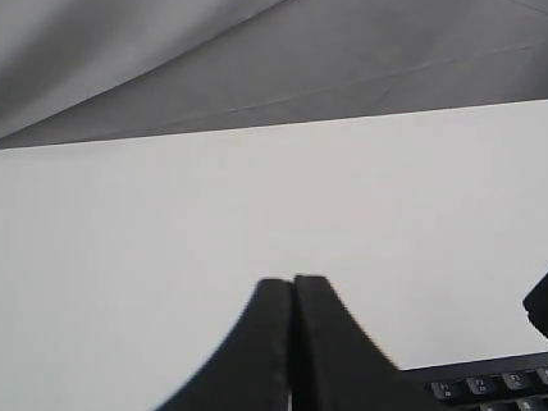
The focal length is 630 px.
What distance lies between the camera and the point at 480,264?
451 mm

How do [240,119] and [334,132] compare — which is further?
[240,119]

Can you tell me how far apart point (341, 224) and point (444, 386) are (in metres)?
0.19

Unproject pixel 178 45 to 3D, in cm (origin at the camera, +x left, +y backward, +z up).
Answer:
(14.1, -92.8, 23.7)

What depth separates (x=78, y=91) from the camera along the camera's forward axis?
94.2cm

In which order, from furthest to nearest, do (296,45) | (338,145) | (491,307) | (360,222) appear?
(296,45)
(338,145)
(360,222)
(491,307)

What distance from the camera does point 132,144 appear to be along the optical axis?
605 millimetres

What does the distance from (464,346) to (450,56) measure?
28.69 inches

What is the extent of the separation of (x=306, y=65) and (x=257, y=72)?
3.06 inches

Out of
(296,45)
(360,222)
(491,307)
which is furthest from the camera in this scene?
(296,45)

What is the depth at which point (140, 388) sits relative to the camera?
373 mm

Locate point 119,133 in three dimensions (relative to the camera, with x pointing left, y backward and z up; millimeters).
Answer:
(244, -999, 114)

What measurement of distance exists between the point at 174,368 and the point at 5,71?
66.0cm

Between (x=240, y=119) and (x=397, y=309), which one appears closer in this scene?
(x=397, y=309)

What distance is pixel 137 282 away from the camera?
0.45m

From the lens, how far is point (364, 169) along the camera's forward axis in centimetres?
55.8

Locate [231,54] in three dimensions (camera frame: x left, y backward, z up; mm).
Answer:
(65, -953, 230)

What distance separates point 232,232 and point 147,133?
55.5 centimetres

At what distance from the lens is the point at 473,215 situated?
19.61 inches

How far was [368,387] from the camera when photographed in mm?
75

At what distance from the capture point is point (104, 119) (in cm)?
98.1

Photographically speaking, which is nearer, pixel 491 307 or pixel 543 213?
pixel 491 307

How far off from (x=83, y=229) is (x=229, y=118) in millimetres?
536
